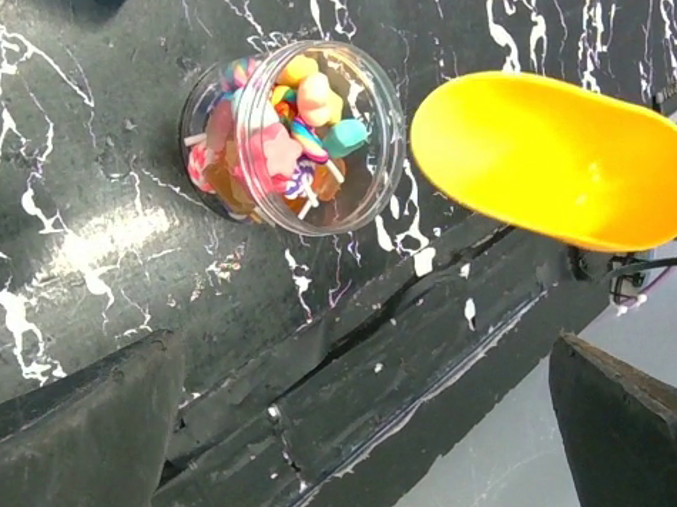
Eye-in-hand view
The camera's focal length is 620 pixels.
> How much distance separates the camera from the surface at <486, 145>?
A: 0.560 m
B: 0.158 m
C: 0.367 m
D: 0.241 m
D
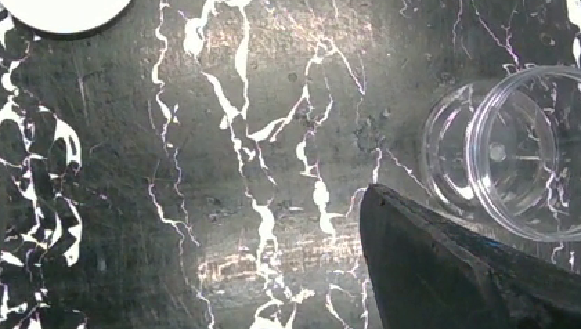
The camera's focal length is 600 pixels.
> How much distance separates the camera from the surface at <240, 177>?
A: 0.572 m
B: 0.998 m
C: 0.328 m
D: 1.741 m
C
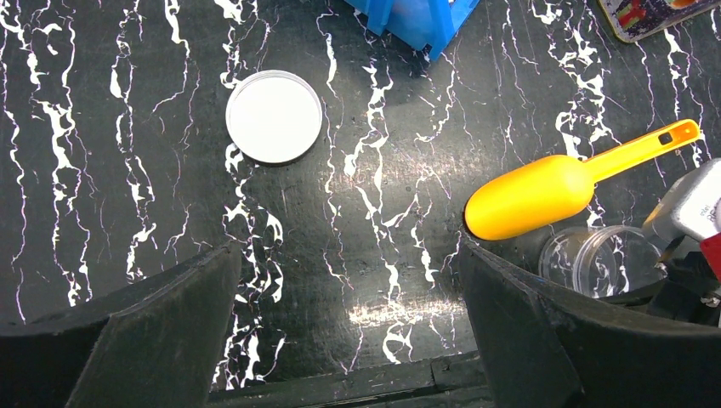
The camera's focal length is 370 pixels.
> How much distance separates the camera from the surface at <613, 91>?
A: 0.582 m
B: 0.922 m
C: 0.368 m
C
